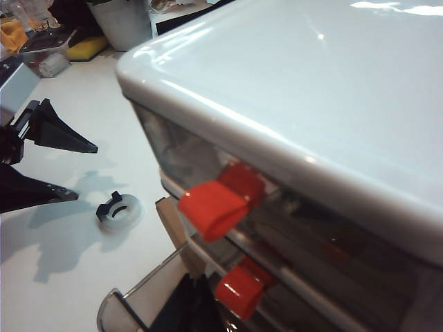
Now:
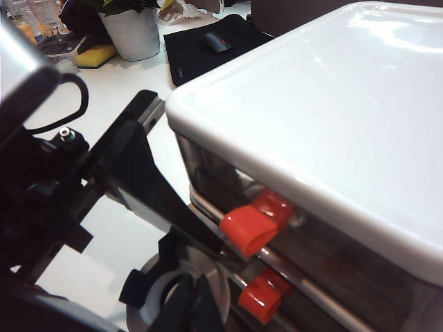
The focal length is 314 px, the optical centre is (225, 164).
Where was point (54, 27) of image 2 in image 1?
[45, 22]
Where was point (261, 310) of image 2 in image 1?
[239, 303]
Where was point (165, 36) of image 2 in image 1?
[157, 24]
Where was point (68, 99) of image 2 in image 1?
[60, 93]
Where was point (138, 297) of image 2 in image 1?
moved
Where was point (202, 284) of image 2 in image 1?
on the gripper
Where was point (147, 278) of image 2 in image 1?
moved
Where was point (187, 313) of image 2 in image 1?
on the gripper
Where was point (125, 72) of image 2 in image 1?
[117, 63]
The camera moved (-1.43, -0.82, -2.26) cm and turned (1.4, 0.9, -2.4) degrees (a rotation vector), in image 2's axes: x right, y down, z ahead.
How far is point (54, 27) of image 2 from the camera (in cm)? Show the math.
Match in image 1: (45, 22)
Lens distortion: small
Without the rotation = (45, 22) rotated by (-1.4, -0.9, 2.4) degrees = (46, 22)
Shift in x = 46 - 54 = -8 px, too small to triangulate
Estimated depth ≈ 109.3 cm
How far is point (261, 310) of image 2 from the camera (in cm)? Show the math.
Match in image 1: (239, 303)
Lens distortion: small
Without the rotation = (239, 303) rotated by (-1.4, -0.9, 2.4) degrees = (228, 313)
Shift in x = 228 - 261 = -33 px
Pixels from centre = 228 - 225 = 3 px
Depth = (focal length · move right - pixels from centre · move ahead) / shift = (314 · (-1.43) - 3 · (-2.26)) / (-33) = (-449.02 - (-6.78)) / (-33) = -442.24 / (-33) = 13.4 cm
